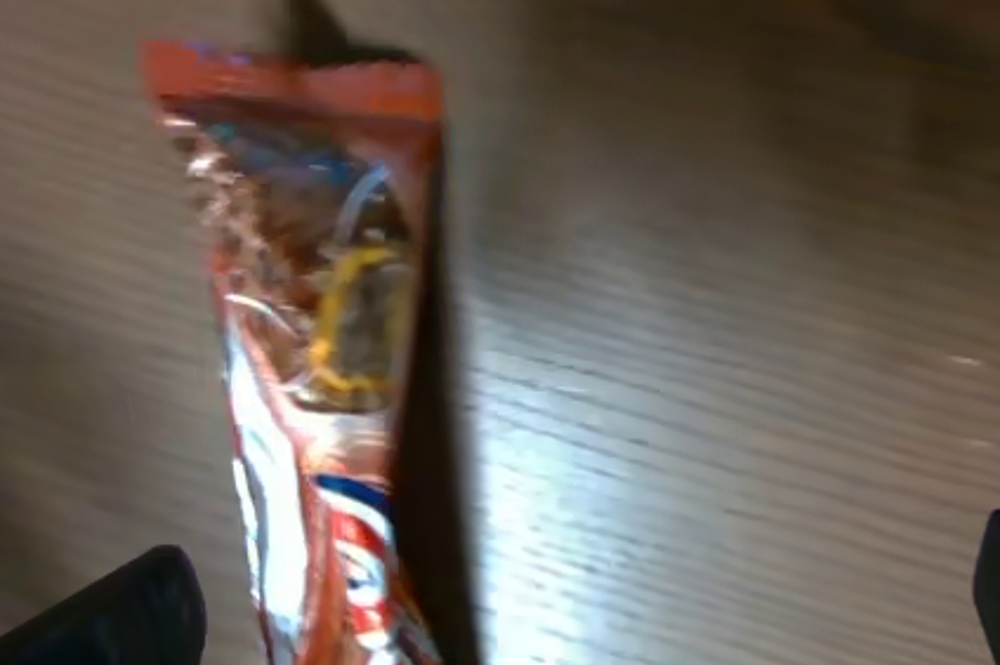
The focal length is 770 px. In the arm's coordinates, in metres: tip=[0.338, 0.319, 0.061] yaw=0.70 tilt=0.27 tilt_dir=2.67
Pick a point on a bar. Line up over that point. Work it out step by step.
Bar: at (321, 392)
Spot straight below the gripper: (602, 424)
Offset right in the image ≈ -0.046 m
Offset up in the image ≈ 0.015 m
Image right, in the arm's axes = (cos(yaw), sin(yaw)) = (cos(0.70), sin(0.70)) = (0.765, 0.644)
Image up, in the arm's axes = (-sin(yaw), cos(yaw)) = (-0.644, 0.765)
Move = offset right × image right + offset up × image up = -0.046 × (0.765, 0.644) + 0.015 × (-0.644, 0.765) = (-0.045, -0.018) m
Target = tip + move = (0.338, 0.319) + (-0.045, -0.018) = (0.293, 0.301) m
Distance to move = √((-0.045)² + (-0.018)²) = 0.048 m
Lined up before the move (within 0.02 m)? 0.048 ≥ 0.02, so no
